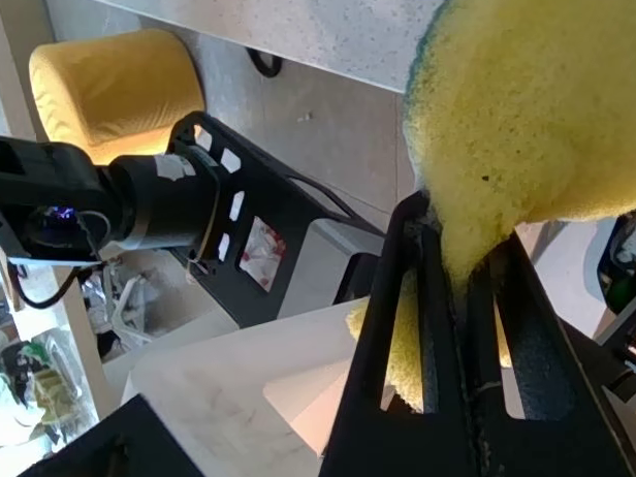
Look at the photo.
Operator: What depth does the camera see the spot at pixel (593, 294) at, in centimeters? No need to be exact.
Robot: 109 cm.
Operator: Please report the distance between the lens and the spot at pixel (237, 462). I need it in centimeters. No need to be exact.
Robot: 29 cm.
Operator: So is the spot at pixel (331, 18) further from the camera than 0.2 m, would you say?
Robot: Yes.
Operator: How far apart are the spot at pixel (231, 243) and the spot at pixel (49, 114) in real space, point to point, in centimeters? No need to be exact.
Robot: 185 cm.
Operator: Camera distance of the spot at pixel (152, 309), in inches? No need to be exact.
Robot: 156 in.
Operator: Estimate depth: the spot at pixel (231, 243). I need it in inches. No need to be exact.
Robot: 25 in.
